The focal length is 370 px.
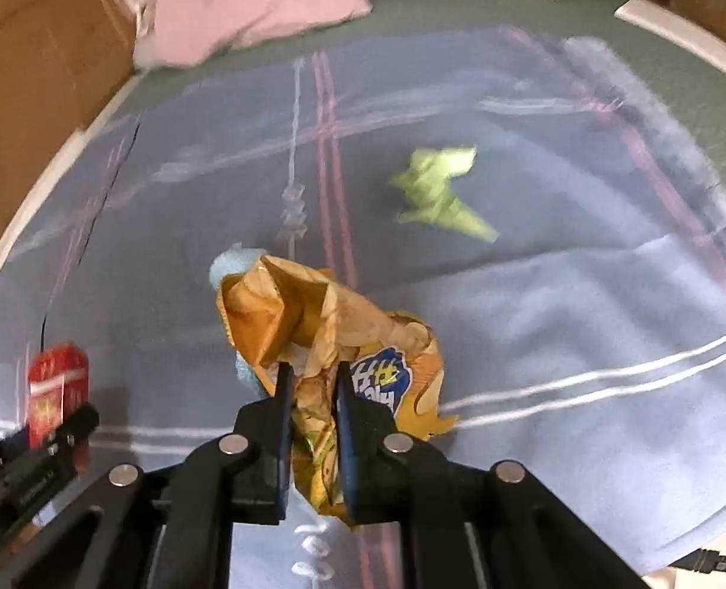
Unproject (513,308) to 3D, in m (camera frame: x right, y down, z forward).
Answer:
(0.110, 0.011, 0.250)

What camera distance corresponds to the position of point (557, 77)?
1.310 feet

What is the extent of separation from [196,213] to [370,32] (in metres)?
0.50

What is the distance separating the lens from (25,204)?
0.46 meters

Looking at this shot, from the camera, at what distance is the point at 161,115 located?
0.53 meters

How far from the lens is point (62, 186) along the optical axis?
19.17 inches

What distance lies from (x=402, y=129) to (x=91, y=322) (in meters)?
0.40

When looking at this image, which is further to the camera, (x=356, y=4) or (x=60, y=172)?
(x=356, y=4)

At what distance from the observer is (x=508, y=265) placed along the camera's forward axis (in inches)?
10.56

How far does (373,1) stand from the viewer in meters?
0.69

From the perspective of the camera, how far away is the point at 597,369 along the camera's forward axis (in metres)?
0.22

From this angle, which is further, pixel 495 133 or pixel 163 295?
pixel 495 133

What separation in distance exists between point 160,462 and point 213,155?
1.190ft

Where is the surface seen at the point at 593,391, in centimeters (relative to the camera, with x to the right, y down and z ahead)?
(16.0, 6.6, 20.9)

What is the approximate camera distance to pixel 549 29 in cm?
50.7

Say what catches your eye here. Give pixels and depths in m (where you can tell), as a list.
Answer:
- crumpled orange snack bag (322, 335): 0.126 m
- pale blue scrap (236, 264)
- green crumpled wrapper (440, 187): 0.312 m
- red cigarette pack (54, 382): 0.198 m

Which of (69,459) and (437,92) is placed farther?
(437,92)

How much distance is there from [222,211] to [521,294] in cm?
29.4
